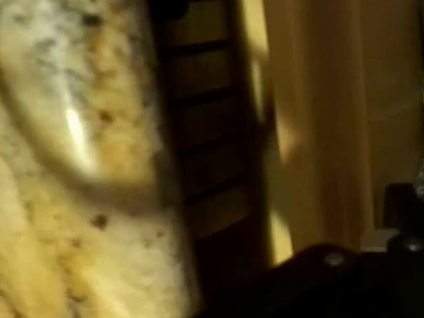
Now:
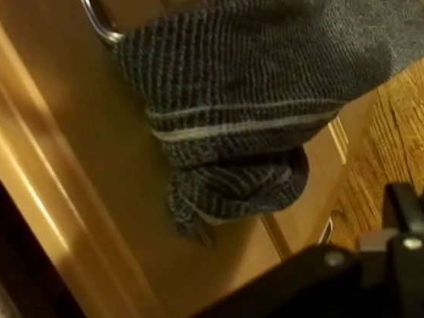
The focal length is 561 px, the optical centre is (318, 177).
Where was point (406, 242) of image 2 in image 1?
on the gripper
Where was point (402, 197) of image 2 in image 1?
on the gripper
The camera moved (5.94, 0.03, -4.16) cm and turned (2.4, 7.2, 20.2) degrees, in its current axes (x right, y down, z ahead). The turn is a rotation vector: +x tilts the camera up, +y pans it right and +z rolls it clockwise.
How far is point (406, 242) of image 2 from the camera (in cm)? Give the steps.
In image 1: it moves with the camera, so can't triangulate
Estimated depth ≈ 12.9 cm
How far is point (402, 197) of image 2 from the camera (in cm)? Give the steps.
In image 1: it moves with the camera, so can't triangulate
Estimated depth ≈ 15.8 cm
